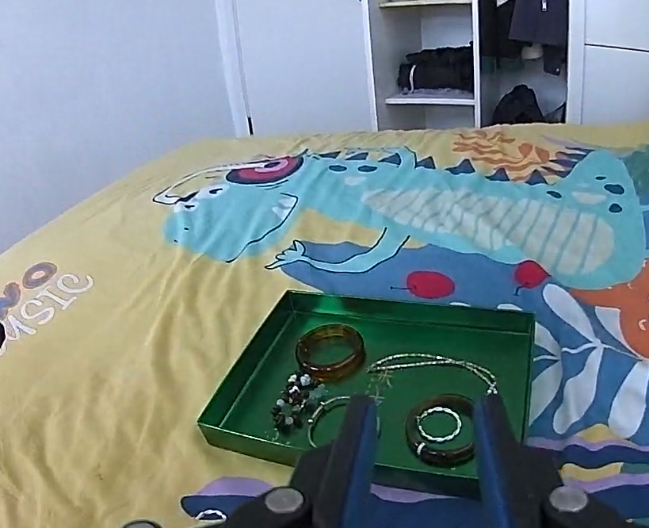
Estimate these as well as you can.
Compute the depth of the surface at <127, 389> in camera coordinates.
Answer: about 53.9 cm
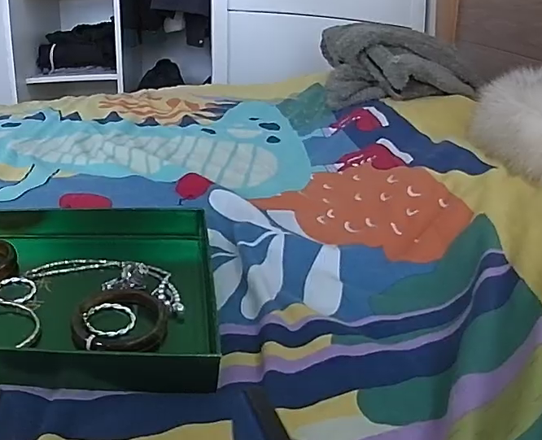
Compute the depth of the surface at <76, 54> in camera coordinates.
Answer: about 167.5 cm
